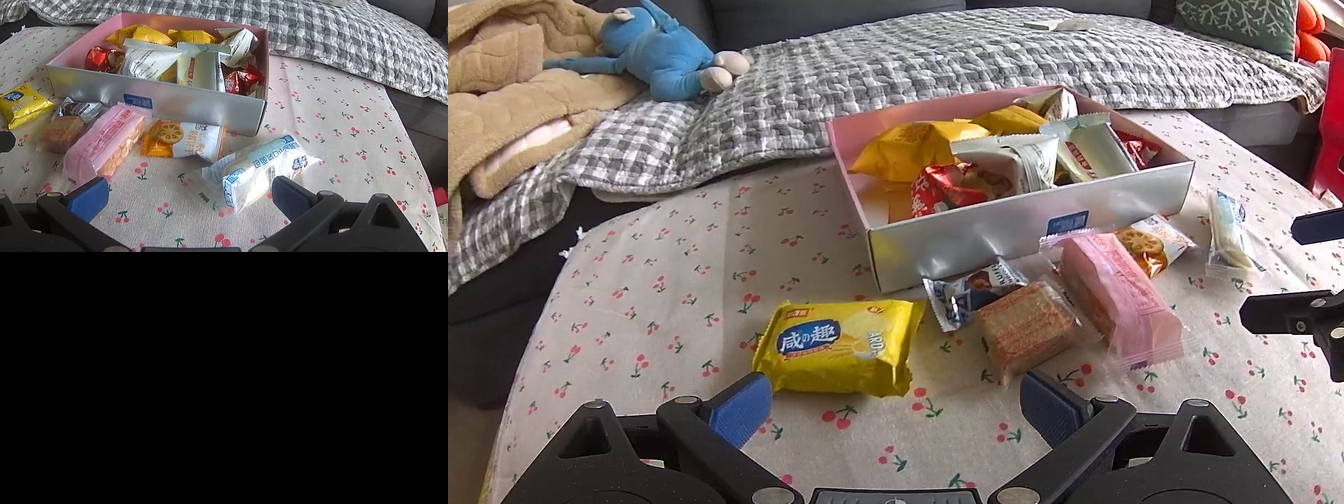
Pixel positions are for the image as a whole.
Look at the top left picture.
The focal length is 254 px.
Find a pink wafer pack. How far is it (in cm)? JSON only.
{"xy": [106, 147], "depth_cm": 19.3}
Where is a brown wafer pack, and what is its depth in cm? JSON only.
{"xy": [61, 128], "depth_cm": 21.9}
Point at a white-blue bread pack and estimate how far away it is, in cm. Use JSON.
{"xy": [257, 172], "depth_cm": 18.8}
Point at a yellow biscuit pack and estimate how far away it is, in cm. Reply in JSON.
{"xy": [22, 104], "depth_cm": 24.4}
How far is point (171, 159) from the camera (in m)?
0.22
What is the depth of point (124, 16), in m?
0.40
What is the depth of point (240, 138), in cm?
24.4
